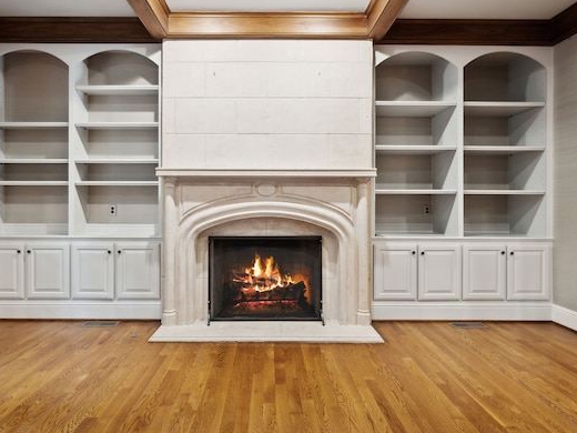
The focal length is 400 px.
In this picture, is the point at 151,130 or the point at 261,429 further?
the point at 151,130

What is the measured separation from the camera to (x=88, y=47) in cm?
366

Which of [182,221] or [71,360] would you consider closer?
[71,360]

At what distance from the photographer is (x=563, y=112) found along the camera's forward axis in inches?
149

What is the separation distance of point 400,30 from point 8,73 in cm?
392

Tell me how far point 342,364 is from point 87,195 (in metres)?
2.94

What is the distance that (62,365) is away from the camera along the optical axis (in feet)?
8.90

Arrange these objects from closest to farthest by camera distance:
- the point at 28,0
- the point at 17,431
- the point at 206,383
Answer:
the point at 17,431 < the point at 206,383 < the point at 28,0

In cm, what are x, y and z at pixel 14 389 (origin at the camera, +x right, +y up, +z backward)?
(-165, -104, -235)

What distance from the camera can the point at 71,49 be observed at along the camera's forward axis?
3.65 m

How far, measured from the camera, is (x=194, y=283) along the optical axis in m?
3.62

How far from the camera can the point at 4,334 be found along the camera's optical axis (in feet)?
10.8

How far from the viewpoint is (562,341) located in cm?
341

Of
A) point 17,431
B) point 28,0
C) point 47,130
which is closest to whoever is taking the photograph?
point 17,431

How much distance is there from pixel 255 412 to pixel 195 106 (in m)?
2.52

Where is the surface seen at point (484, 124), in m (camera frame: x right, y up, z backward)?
(2.05, 0.96, -4.28)

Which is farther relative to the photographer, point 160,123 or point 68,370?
point 160,123

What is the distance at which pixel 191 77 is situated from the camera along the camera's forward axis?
351 cm

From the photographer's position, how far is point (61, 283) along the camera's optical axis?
3715 mm

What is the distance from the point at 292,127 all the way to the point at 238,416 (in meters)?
2.37

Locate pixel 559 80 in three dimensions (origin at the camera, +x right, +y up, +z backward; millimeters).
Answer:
(2520, 1269, -3829)

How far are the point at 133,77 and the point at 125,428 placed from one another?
3.27 m

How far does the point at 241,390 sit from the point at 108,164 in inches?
107
